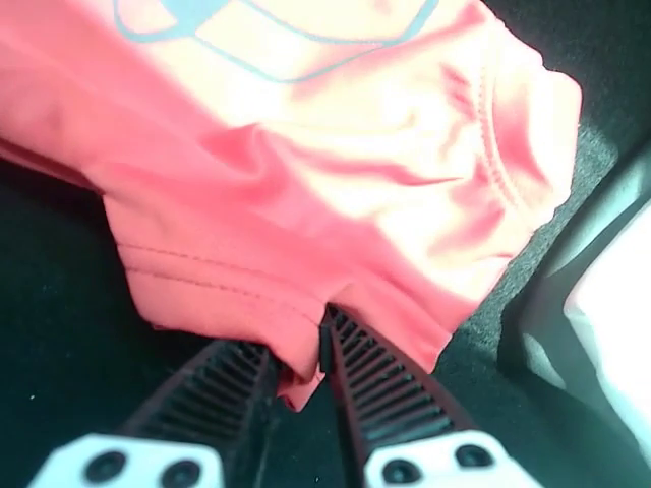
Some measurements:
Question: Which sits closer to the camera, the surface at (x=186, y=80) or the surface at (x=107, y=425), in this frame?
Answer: The surface at (x=186, y=80).

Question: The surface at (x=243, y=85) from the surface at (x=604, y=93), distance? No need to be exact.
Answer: About 15 cm.

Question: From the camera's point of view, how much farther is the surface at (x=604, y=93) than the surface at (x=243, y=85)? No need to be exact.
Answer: About 5 cm.

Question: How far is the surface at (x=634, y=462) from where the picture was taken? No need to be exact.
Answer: About 22 cm.

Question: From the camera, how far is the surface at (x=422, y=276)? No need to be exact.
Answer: About 15 cm.

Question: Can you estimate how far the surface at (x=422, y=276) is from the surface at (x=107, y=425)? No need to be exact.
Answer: About 14 cm.

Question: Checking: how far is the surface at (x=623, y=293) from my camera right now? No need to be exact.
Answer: About 19 cm.

